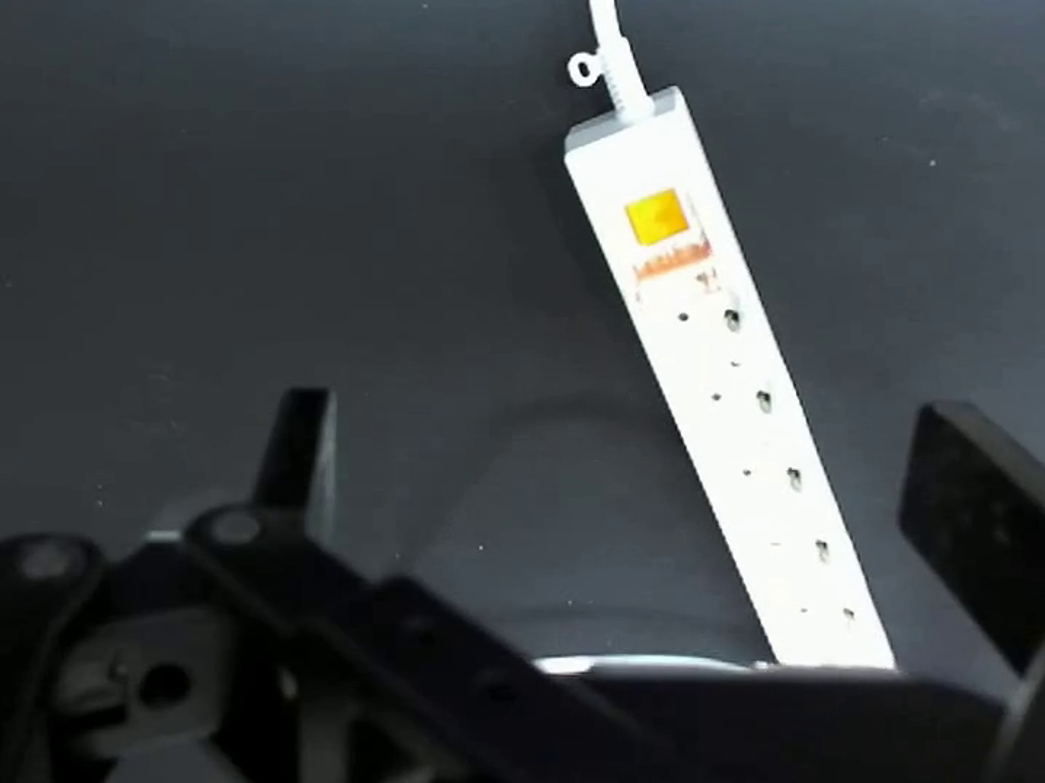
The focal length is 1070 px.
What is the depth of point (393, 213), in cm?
48.6
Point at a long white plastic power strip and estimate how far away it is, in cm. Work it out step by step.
Position in the image: (738, 414)
Edges: (610, 269), (733, 229)
Apparent size = sqrt((733 - 610)^2 + (269 - 229)^2) = 129 px
True size ≈ 5.2 cm
Depth = focal length * true size / apparent size = 1070 * 5.2 / 129 = 43.1 cm
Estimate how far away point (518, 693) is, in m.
0.085
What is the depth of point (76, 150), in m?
0.499
